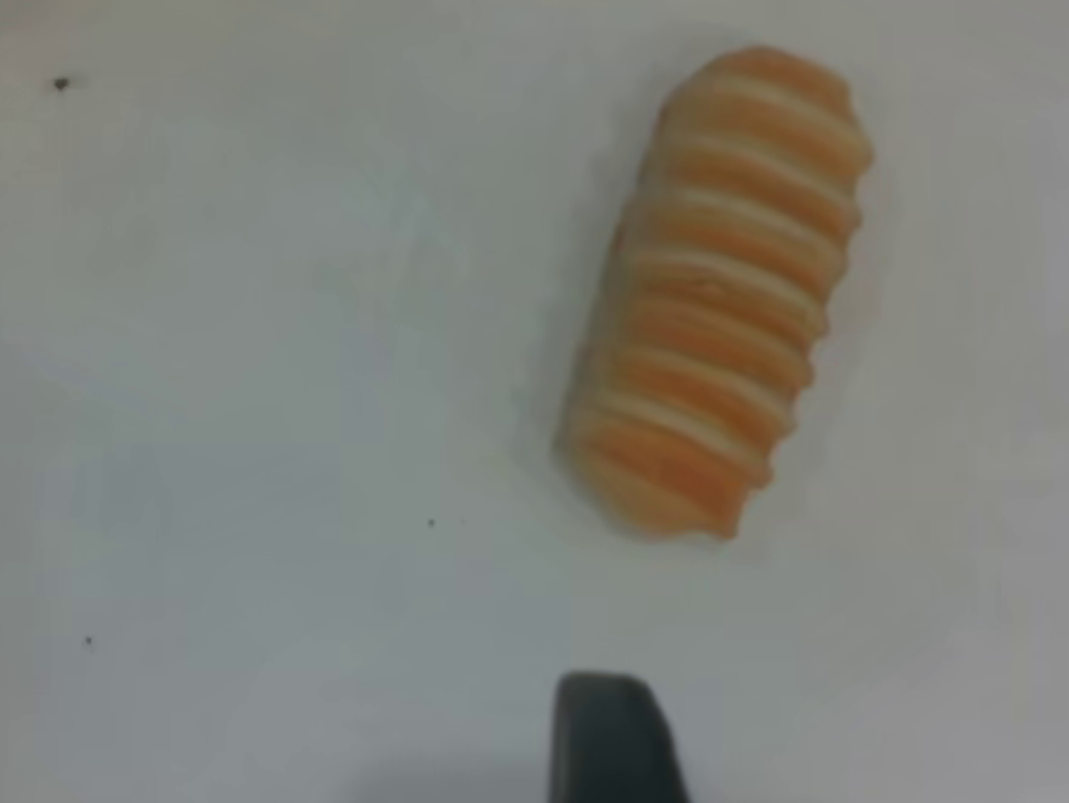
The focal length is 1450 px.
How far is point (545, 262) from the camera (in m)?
0.44
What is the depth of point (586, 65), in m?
0.46
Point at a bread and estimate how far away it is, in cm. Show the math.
Location: (720, 298)
Edges: (646, 533), (789, 52)
Span in the image = sqrt((789 - 646)**2 + (533 - 52)**2) = 502 px
Real span ~ 14.7 cm
Distance from the camera = focal length * real span / span in the image = 1450 * 14.7 / 502 = 42.5 cm
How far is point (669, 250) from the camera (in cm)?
40.4
